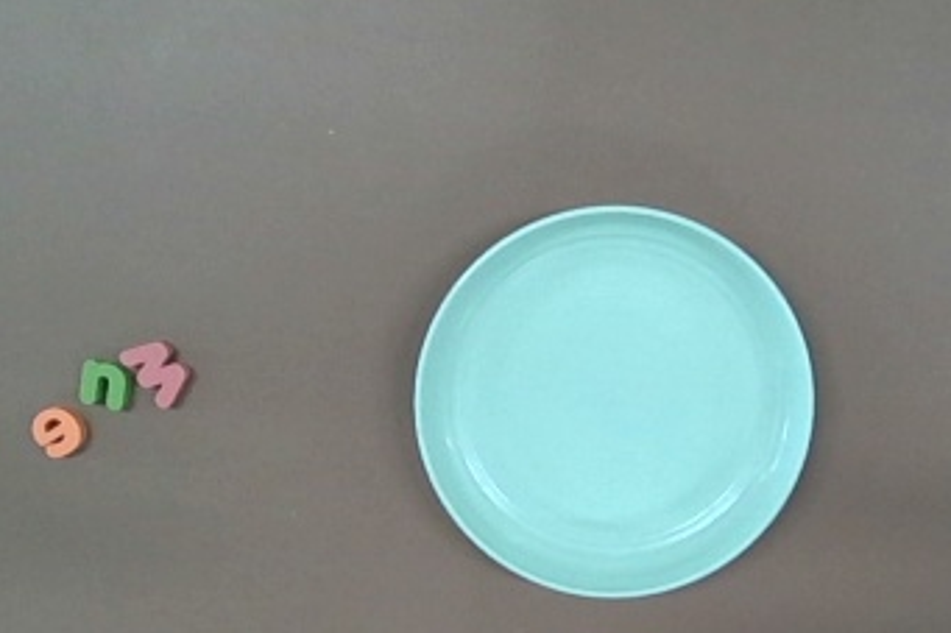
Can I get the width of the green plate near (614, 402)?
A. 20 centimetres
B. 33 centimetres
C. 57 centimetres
A
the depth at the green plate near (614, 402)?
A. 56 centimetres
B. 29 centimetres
A
